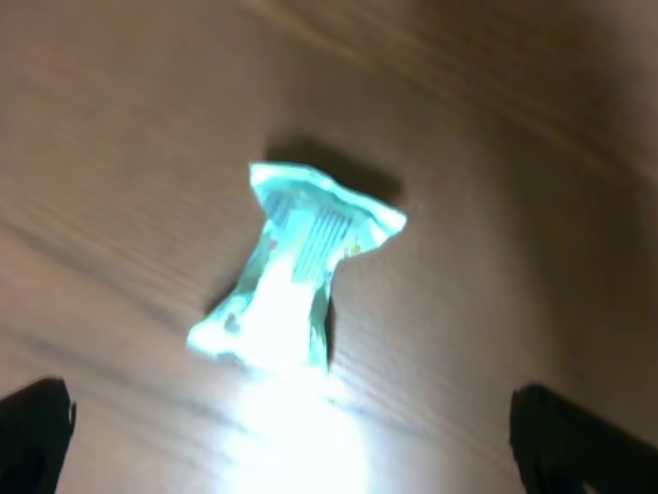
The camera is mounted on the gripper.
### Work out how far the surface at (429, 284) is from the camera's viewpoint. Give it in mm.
around 264 millimeters

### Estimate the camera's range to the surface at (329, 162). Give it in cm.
around 26.2 centimeters

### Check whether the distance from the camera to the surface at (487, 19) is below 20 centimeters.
no

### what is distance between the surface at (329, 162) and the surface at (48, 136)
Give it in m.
around 0.179 meters

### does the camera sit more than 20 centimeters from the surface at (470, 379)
yes

